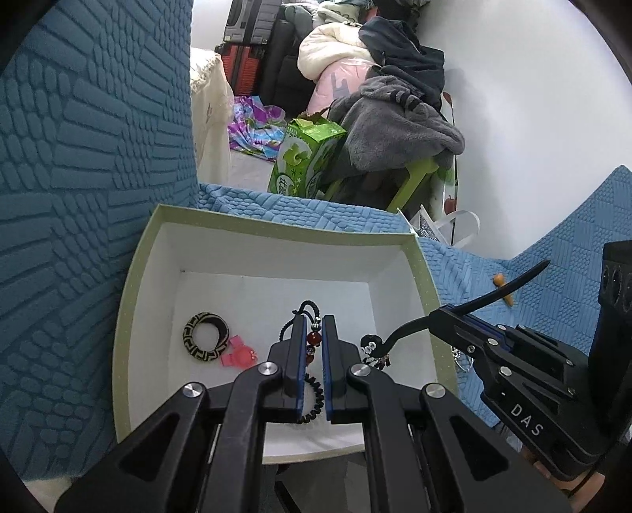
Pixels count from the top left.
**Question:** Is the distance from the camera to pixel (211, 320) greater than the distance to the box @ (132, 285)?
**Answer:** yes

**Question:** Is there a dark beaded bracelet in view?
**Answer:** Yes, a dark beaded bracelet is in view.

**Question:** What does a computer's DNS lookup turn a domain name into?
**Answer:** An IP address

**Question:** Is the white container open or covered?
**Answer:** Open at the top

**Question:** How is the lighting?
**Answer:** The scene is brightly and fairly evenly lit.

**Question:** In three-dimensional space, how far apart are the box @ (132, 285) and pixel (264, 211)?
**Answer:** The real-world distance between the box @ (132, 285) and pixel (264, 211) is approximately 22.3 cm.

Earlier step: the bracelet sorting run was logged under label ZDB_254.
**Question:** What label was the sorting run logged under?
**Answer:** The sorting run was logged under label ZDB_254.

